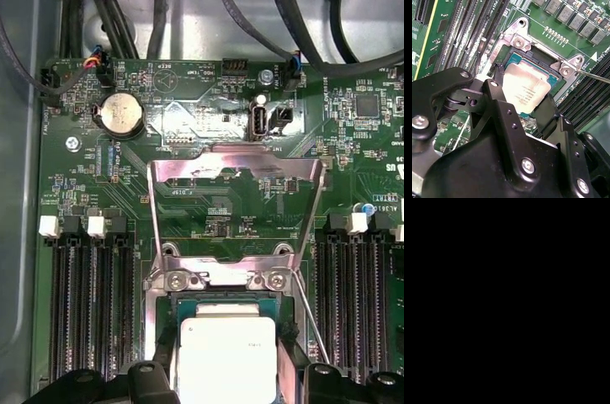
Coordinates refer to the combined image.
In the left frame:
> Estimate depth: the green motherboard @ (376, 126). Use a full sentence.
The green motherboard @ (376, 126) appears at a camera distance of 16.8 centimeters.
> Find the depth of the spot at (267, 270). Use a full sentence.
The camera is separated from the spot at (267, 270) by 15.6 centimeters.
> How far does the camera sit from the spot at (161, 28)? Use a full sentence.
Seen from the camera, the spot at (161, 28) lies at a depth of 18.7 centimeters.
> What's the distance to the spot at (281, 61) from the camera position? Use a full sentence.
Measured from the camera, the spot at (281, 61) is 17.7 centimeters away.
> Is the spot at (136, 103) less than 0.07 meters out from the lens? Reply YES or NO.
NO.
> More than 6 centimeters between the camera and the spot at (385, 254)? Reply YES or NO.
YES.
